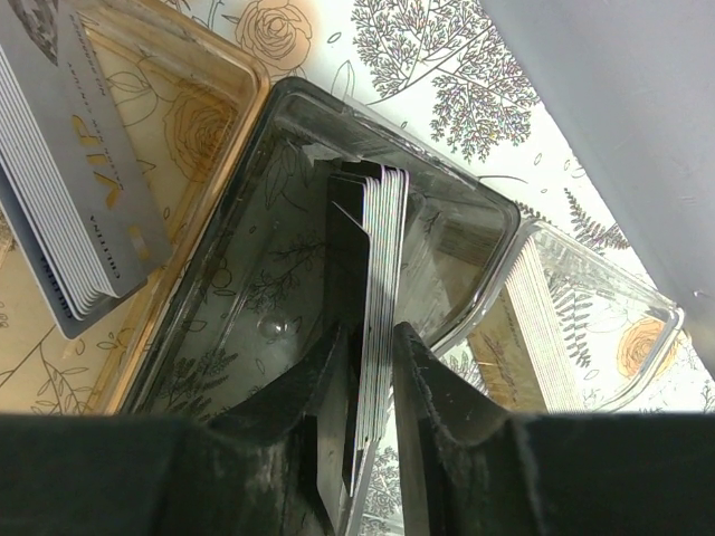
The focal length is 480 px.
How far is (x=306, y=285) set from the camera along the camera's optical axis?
19.9 centimetres

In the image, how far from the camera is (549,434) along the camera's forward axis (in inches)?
1.26

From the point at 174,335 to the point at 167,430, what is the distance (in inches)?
6.63

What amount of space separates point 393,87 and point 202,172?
3.16 inches

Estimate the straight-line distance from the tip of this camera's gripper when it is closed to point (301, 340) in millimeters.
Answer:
62

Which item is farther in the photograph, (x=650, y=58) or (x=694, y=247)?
(x=694, y=247)

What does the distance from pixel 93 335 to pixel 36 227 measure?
0.07 m

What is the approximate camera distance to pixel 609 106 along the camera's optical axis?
0.21m

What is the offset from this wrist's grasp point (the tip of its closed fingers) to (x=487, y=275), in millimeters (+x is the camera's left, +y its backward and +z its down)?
(-37, -3, -18)

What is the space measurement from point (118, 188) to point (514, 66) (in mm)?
159

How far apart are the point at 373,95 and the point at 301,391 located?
0.14 metres

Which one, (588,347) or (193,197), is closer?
(193,197)

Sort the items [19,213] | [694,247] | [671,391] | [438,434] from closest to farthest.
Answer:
[438,434]
[19,213]
[694,247]
[671,391]

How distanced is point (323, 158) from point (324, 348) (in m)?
0.09

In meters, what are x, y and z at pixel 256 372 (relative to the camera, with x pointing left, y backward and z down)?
(0.042, -0.202, 0.043)

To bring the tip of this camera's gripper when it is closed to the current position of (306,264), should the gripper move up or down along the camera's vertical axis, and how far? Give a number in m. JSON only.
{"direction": "up", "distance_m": 0.022}

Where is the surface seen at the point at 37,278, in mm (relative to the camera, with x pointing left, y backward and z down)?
(80, -122, 3)

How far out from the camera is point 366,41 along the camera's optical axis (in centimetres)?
18.4

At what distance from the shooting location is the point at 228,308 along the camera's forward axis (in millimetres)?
193

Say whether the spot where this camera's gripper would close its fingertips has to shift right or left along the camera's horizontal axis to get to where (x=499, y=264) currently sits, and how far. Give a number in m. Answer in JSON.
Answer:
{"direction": "right", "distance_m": 0.041}

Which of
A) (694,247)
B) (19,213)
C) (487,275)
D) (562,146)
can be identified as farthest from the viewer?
(694,247)

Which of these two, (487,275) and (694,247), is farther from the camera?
(694,247)

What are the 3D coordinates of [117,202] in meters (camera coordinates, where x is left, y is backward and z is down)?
(0.070, -0.143, -0.019)

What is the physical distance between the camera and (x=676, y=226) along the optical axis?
0.24m

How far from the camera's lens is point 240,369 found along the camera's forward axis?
0.20 m

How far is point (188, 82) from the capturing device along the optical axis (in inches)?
6.81

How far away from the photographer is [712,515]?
0.03 m
